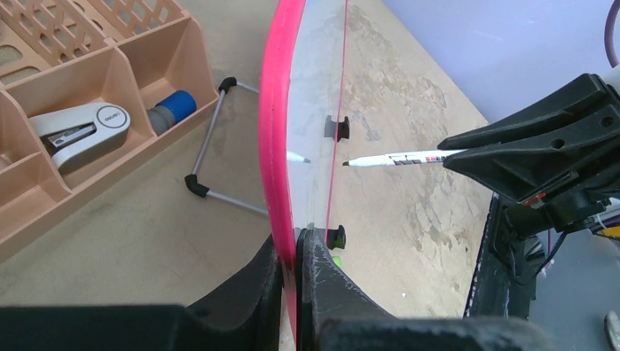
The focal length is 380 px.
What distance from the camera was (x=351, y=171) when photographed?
19.55 inches

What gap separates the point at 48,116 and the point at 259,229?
0.648ft

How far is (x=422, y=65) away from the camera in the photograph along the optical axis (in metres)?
0.76

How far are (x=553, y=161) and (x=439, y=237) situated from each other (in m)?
0.27

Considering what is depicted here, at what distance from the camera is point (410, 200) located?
541 millimetres

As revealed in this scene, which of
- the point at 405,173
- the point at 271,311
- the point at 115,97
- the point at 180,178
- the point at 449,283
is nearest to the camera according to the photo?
the point at 271,311

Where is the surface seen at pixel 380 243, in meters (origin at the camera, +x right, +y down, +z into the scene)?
(0.088, 0.084, 0.470)

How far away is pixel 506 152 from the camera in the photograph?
28.6 cm

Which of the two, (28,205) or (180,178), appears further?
(180,178)

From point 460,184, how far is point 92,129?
55.1cm

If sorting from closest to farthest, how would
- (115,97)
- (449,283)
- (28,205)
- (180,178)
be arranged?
(28,205), (115,97), (180,178), (449,283)

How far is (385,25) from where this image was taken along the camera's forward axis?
0.74 meters

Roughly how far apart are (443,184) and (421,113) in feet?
0.46

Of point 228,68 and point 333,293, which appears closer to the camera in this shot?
point 333,293

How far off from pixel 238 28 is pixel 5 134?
31.3 cm

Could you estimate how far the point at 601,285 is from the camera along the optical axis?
2.508 ft

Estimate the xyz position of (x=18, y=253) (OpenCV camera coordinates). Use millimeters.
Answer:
(-201, 54, 265)

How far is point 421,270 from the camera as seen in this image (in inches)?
19.31

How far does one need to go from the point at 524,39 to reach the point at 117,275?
0.81 metres

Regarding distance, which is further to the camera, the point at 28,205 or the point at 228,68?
the point at 228,68

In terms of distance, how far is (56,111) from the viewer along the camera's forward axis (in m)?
0.27

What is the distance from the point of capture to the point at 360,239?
45.2 cm

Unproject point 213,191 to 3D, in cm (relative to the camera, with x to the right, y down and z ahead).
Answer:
(-9.3, 1.5, 37.0)
